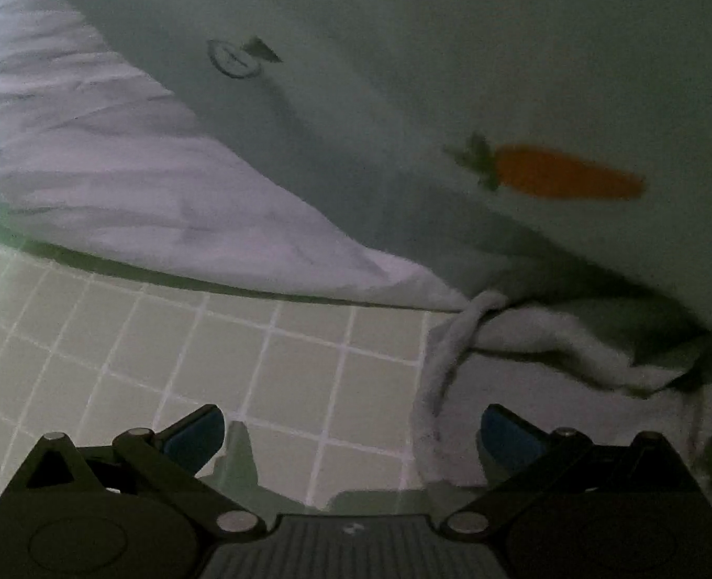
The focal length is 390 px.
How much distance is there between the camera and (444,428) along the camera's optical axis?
0.165 m

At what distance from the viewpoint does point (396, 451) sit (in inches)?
6.35

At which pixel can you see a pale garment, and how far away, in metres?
(405, 66), 0.114 metres

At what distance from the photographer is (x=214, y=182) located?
0.185 metres

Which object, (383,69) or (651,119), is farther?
(383,69)

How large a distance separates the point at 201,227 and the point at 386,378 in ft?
0.383

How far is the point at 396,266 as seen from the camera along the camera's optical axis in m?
0.203

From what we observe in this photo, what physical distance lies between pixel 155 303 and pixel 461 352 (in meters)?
0.155

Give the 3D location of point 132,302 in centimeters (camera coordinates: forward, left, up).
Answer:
(18.5, 11.8, -0.5)

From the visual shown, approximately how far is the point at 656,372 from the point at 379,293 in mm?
165

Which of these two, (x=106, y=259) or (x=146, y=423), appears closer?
(x=146, y=423)

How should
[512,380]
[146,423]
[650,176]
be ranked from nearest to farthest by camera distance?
1. [650,176]
2. [146,423]
3. [512,380]

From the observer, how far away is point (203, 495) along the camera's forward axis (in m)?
0.065

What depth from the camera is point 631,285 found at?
0.539 ft

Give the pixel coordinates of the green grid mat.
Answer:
[196,354]

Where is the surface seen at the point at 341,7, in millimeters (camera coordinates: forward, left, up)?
(101, 4, 88)

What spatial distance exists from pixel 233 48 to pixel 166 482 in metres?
0.148

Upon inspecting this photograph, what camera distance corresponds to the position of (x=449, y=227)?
0.177 meters

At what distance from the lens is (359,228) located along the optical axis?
0.652 ft
